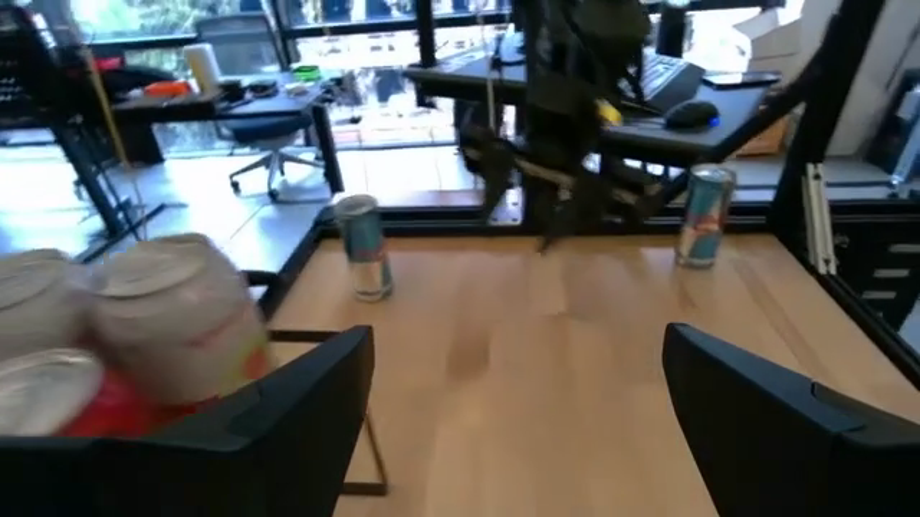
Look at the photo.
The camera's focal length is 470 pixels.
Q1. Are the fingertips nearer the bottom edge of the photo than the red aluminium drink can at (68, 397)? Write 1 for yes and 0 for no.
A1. 0

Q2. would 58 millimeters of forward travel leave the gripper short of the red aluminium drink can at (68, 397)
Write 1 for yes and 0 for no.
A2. 0

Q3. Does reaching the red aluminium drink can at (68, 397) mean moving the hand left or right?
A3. left

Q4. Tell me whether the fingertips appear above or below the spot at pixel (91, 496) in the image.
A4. above

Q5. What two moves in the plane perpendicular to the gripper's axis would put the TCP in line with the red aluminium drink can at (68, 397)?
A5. left: 140 millimeters, down: 37 millimeters

